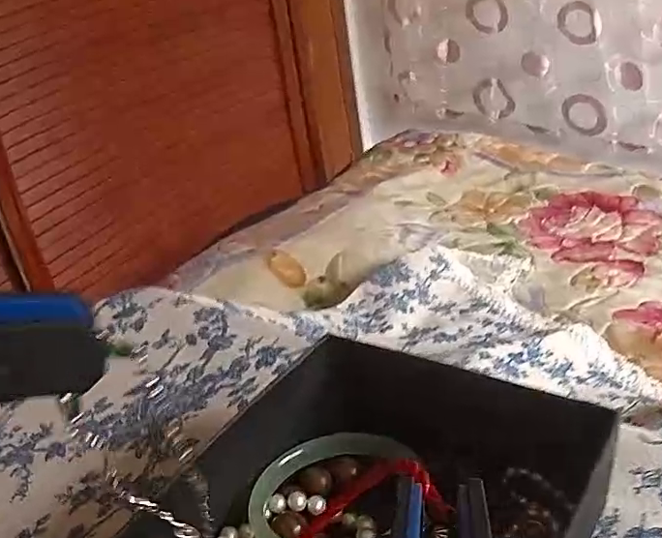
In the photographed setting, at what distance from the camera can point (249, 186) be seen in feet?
4.181

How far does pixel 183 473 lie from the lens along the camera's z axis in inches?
7.85

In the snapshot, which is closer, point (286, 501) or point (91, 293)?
point (286, 501)

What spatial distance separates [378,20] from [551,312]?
1.702m

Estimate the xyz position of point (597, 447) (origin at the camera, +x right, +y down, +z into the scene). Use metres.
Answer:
(0.092, 0.061, 0.185)

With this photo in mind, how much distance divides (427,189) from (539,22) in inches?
40.09

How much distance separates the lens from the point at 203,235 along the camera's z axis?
46.82 inches

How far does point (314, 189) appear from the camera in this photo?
1431mm

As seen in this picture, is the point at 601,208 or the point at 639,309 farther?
the point at 601,208

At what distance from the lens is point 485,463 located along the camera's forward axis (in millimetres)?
226

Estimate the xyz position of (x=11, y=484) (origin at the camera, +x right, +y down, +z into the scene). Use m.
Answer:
(-0.192, 0.115, 0.296)

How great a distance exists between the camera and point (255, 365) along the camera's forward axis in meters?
0.345

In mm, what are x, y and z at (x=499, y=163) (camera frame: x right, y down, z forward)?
(370, -244, 1288)

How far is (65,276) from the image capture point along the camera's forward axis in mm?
948

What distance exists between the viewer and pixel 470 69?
204.0 centimetres

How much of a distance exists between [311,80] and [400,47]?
95.4 centimetres

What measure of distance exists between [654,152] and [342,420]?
1.895 meters

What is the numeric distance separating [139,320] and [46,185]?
60.1 cm

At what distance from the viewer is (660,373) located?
24.93 inches

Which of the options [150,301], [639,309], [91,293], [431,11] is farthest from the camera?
[431,11]

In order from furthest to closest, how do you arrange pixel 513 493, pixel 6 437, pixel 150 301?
pixel 150 301
pixel 6 437
pixel 513 493

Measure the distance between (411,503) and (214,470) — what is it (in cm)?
12.5

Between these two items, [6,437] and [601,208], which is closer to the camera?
[6,437]
